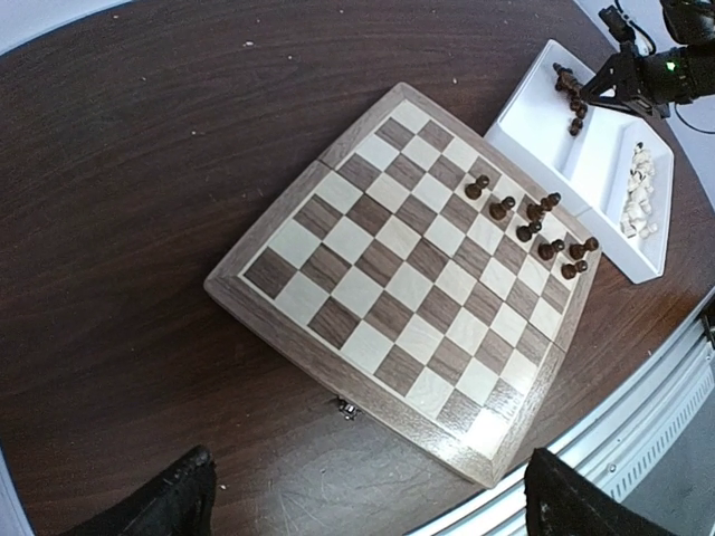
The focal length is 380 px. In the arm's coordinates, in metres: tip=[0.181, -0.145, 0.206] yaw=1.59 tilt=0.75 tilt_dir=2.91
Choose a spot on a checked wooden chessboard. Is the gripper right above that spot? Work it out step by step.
Checked wooden chessboard: pixel (383, 279)
Where the gripper would land: (315, 420)
Gap right in the image ≈ 0.048 m
Gap up in the image ≈ 0.110 m
Image right, in the arm's axes = (cos(yaw), sin(yaw)) = (cos(1.59), sin(1.59)) = (-0.019, 1.000)
Image up, in the arm's axes = (-sin(yaw), cos(yaw)) = (-1.000, -0.019)
Move = gap right × image right + gap up × image up = 0.048 × (-0.019, 1.000) + 0.110 × (-1.000, -0.019) = (-0.111, 0.046) m
New position = tip + move = (0.181, -0.145) + (-0.111, 0.046) = (0.070, -0.099) m
Distance to move = √((-0.111)² + 0.046²) = 0.120 m
Lined up (within 0.02 m)? 0.120 ≥ 0.02, so no
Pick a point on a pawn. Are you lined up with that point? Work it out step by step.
Pawn: pixel (497, 209)
Where the gripper would land: (315, 420)
Gap right in the image ≈ 0.152 m
Gap up in the image ≈ 0.180 m
Image right, in the arm's axes = (cos(yaw), sin(yaw)) = (cos(1.59), sin(1.59)) = (-0.019, 1.000)
Image up, in the arm's axes = (-sin(yaw), cos(yaw)) = (-1.000, -0.019)
Move = gap right × image right + gap up × image up = 0.152 × (-0.019, 1.000) + 0.180 × (-1.000, -0.019) = (-0.183, 0.149) m
New position = tip + move = (0.181, -0.145) + (-0.183, 0.149) = (-0.002, 0.004) m
Distance to move = √((-0.183)² + 0.149²) = 0.236 m
Lined up (within 0.02 m)? 0.236 ≥ 0.02, so no
